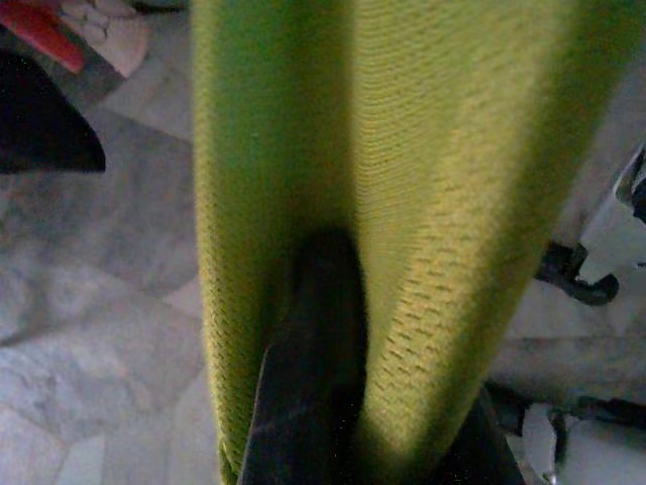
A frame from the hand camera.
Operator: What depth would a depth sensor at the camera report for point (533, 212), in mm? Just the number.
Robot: 60
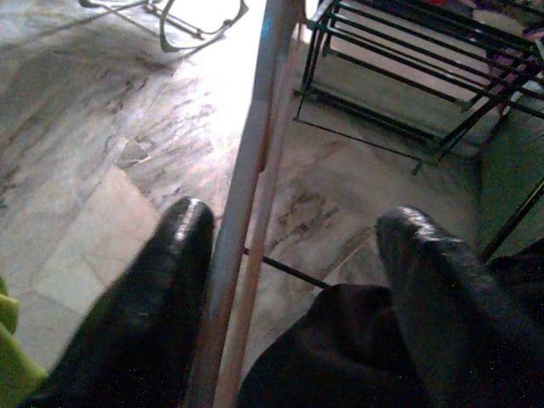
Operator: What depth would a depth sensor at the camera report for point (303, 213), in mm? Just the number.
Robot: 978
